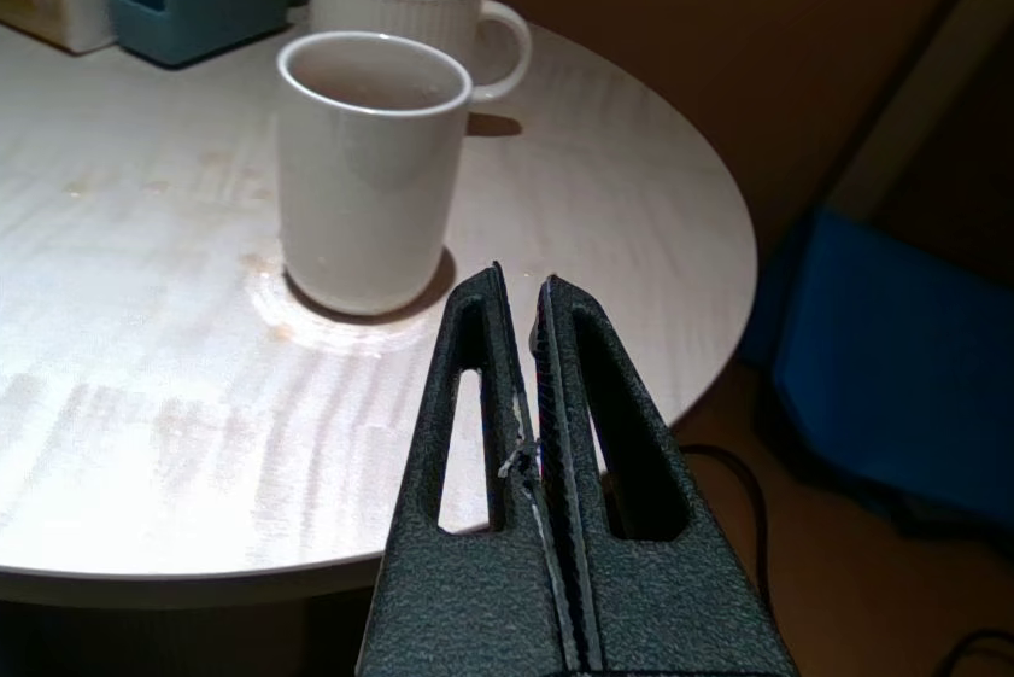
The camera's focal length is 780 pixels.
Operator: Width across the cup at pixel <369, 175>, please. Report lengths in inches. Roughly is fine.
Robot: Just about 3 in.
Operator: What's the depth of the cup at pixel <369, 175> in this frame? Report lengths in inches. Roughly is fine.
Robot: The cup at pixel <369, 175> sits about 11 in away.
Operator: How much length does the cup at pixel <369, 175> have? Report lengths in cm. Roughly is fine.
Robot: It measures roughly 12 cm.
